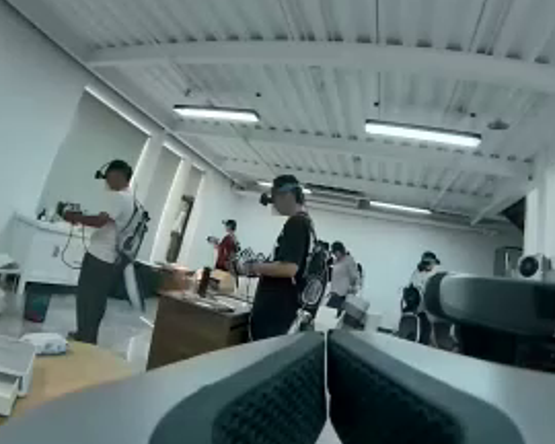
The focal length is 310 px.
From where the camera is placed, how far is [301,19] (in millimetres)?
2140

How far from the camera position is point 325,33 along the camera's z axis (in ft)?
7.341

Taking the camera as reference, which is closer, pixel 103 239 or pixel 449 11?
pixel 449 11

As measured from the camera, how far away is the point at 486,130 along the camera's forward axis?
9.440ft

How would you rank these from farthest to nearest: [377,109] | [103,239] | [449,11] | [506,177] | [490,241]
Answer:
[490,241]
[506,177]
[377,109]
[103,239]
[449,11]

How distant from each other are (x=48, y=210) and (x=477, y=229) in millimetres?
6644

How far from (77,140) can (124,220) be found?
225.1cm

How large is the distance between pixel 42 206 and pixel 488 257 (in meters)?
6.852

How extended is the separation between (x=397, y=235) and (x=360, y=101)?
9.452 ft

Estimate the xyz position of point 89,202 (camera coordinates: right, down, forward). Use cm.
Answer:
(-270.9, -22.7, 419.8)

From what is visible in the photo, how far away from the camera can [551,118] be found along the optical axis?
7.399 feet

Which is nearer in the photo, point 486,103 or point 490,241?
point 486,103

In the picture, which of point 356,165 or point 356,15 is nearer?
point 356,15

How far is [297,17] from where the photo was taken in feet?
6.989

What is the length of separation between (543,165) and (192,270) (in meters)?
5.482

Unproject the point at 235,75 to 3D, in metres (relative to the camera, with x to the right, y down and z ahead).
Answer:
(-0.512, -1.649, 3.266)

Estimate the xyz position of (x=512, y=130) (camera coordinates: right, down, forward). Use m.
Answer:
(2.590, -0.973, 2.708)

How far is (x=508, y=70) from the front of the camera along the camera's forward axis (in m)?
1.800

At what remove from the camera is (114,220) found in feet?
7.944

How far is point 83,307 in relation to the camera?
2352mm

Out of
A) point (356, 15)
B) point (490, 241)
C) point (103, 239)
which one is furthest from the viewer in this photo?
point (490, 241)

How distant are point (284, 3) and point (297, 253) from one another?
186.1cm

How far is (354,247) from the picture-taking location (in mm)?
5374
